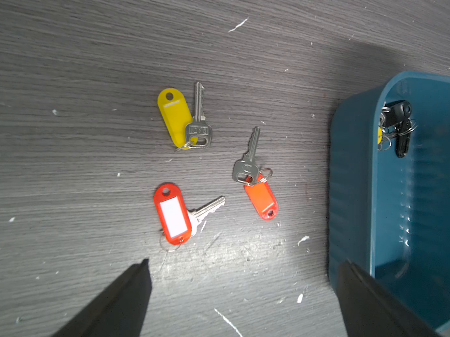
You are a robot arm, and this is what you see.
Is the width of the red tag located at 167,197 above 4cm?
no
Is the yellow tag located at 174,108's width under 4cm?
yes
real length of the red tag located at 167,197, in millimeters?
49mm
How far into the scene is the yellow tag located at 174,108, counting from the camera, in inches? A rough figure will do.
7in
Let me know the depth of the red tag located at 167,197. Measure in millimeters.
181mm
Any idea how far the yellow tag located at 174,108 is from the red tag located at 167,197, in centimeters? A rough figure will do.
7cm
